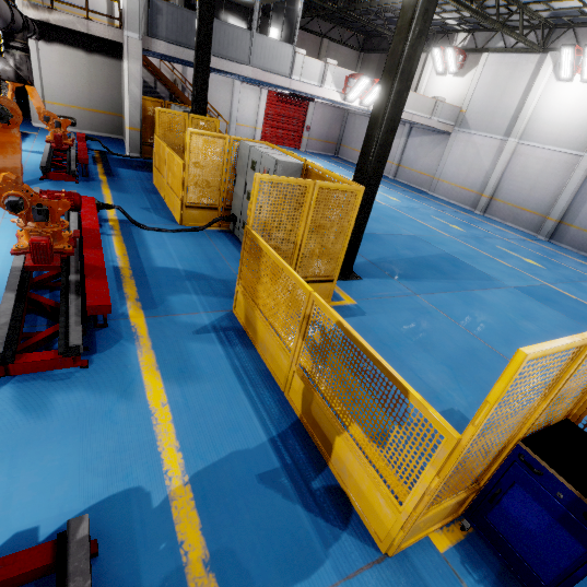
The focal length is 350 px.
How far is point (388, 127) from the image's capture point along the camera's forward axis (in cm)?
673

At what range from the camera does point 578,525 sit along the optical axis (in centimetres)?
246

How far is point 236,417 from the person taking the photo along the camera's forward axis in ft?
13.0

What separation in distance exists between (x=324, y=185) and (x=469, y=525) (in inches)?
182

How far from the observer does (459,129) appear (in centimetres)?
2182

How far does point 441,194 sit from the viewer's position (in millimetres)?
23147

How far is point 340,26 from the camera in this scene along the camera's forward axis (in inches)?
1077

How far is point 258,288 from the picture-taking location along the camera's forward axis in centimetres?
500

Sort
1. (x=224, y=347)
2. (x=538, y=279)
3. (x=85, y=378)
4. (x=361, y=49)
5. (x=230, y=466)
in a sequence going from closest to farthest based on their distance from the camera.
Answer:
1. (x=230, y=466)
2. (x=85, y=378)
3. (x=224, y=347)
4. (x=538, y=279)
5. (x=361, y=49)

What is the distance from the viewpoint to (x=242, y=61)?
49.4 feet

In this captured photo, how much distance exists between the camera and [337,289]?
7.52m

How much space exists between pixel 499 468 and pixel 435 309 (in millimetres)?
5016

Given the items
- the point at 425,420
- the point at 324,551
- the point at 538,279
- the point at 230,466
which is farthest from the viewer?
the point at 538,279

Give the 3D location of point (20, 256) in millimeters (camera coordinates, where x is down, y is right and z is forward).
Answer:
(-547, -4083, 5272)

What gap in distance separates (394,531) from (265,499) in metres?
1.15

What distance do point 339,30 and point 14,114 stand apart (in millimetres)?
29669

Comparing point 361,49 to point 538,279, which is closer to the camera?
point 538,279

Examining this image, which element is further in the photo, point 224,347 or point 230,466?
point 224,347

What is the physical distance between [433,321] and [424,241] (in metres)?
6.33

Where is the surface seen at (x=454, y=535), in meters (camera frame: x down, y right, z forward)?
(2.31, 1.53, 3.25)

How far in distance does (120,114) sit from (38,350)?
16.6 meters

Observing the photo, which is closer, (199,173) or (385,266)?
(199,173)

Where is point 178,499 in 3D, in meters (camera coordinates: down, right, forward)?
(1.81, -1.01, 3.03)
